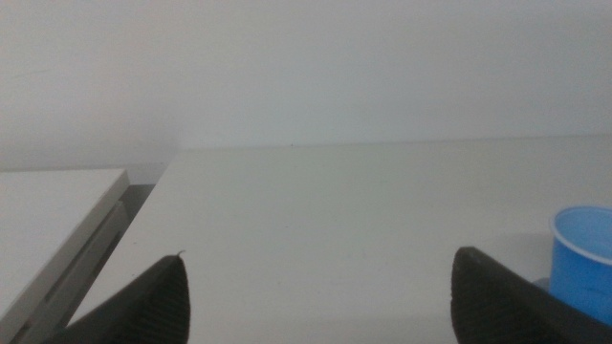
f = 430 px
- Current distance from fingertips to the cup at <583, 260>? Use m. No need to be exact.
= 0.23
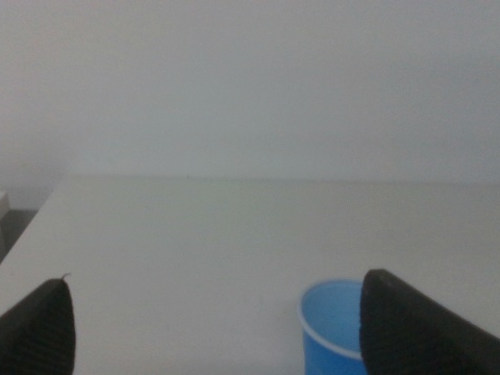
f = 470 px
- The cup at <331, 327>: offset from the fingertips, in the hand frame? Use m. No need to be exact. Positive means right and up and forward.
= +0.08, -0.13, +0.16
